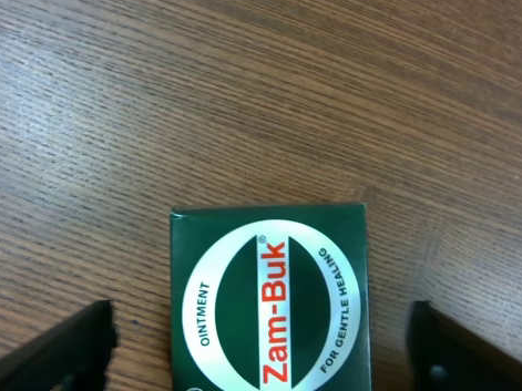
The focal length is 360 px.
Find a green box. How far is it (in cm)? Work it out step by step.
Position in the image: (270, 270)
Edges: (172, 299), (367, 297)
Apparent span = √((367 − 172)² + (299 − 297)²) = 195 px
Actual span ≈ 6.1 cm
Depth = focal length × actual span ÷ apparent span = 360 × 6.1 ÷ 195 = 11.3 cm
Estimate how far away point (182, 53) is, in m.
0.136
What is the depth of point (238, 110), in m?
0.138
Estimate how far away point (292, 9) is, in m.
0.144
